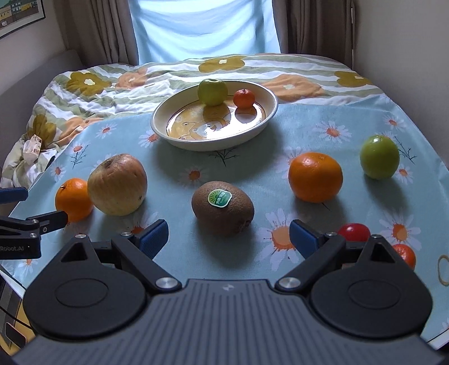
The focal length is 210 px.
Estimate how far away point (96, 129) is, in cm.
39.6
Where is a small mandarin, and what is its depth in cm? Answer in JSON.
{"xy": [244, 98], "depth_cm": 33.1}
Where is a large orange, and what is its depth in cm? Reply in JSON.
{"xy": [74, 199], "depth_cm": 20.4}
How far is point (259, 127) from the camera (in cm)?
25.9
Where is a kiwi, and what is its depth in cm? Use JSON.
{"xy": [223, 208], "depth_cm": 17.9}
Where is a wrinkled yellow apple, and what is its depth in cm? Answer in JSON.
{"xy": [117, 187], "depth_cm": 19.2}
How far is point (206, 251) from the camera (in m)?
0.19
